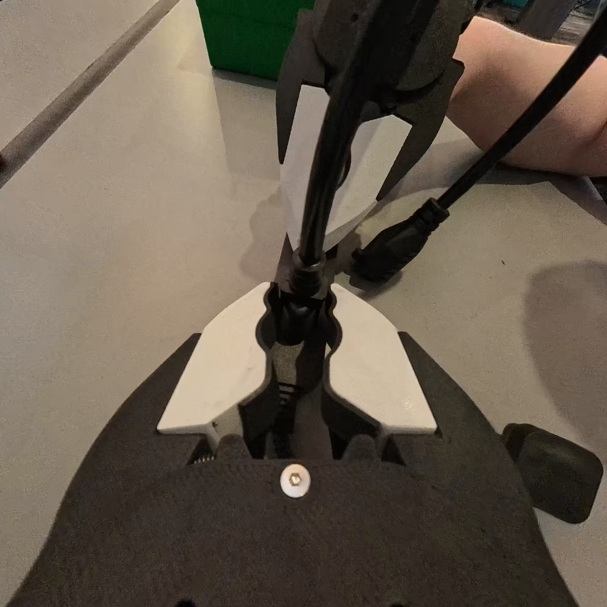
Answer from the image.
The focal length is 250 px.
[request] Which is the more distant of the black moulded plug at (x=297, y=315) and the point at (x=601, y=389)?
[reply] point at (x=601, y=389)
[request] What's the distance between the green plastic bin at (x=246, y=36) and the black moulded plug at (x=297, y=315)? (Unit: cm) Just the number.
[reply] 34.7
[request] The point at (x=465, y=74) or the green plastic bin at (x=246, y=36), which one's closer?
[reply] point at (x=465, y=74)
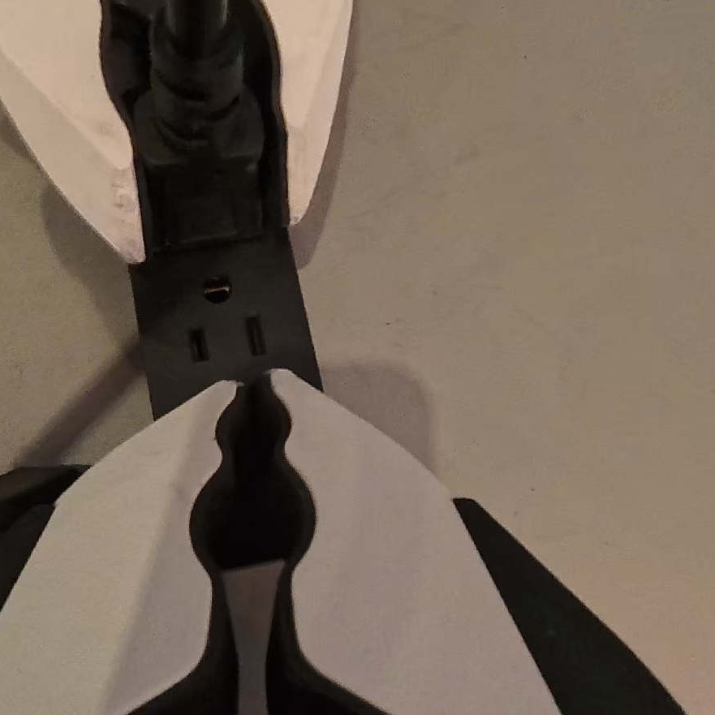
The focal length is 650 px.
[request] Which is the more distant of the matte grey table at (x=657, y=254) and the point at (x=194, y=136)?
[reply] matte grey table at (x=657, y=254)
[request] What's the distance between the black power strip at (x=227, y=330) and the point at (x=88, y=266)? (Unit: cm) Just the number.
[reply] 5.3
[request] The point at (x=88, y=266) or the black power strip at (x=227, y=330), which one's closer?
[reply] black power strip at (x=227, y=330)
